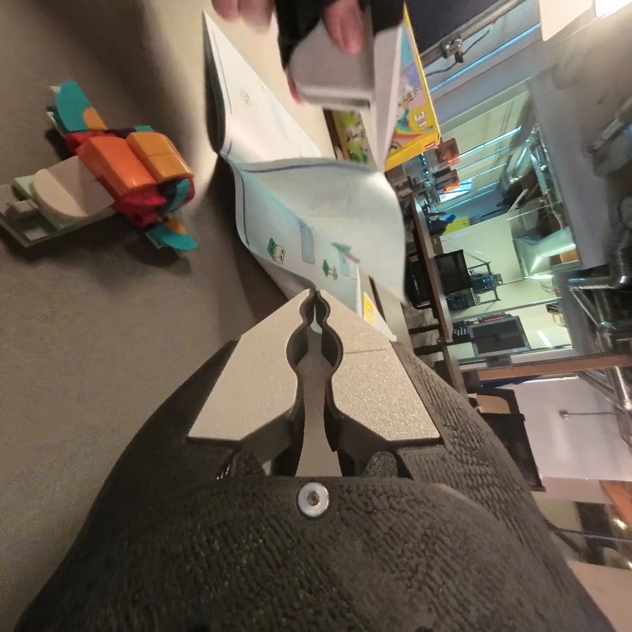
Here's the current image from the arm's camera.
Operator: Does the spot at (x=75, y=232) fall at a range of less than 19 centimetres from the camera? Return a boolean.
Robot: true
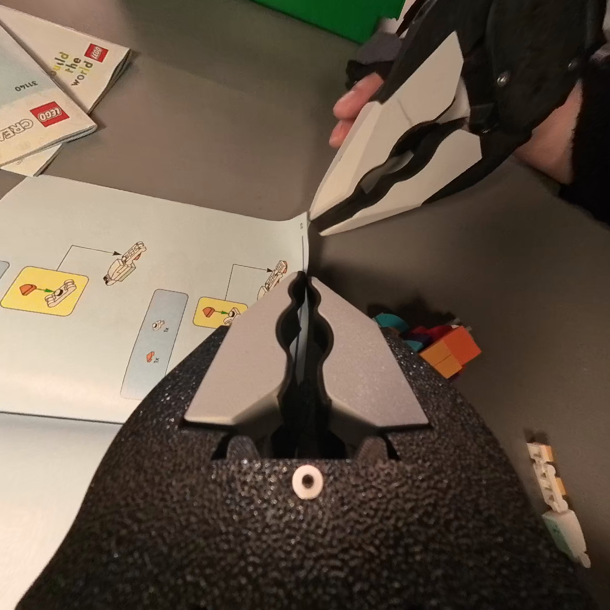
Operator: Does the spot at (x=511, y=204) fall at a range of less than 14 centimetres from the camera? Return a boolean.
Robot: false
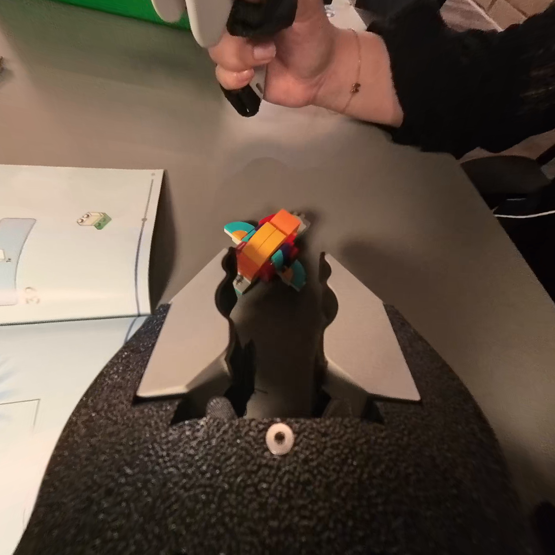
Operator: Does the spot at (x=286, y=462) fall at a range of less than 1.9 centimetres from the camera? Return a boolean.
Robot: false
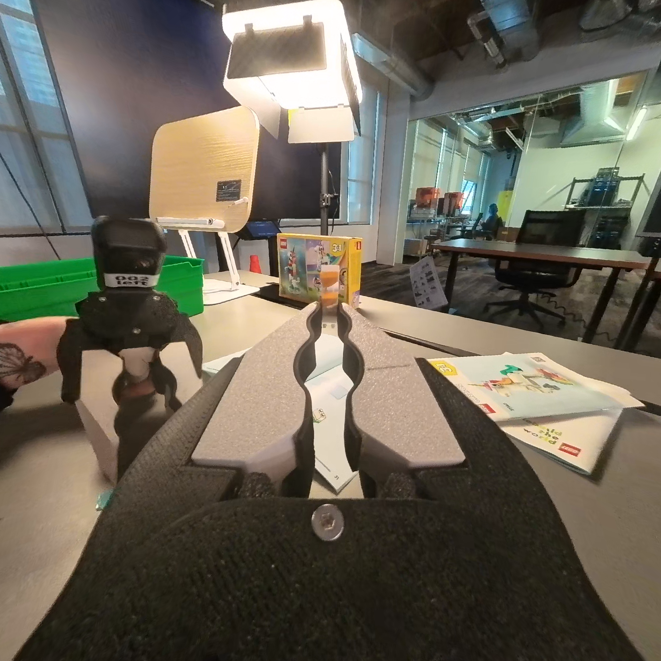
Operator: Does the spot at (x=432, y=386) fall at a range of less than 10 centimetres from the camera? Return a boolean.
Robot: true
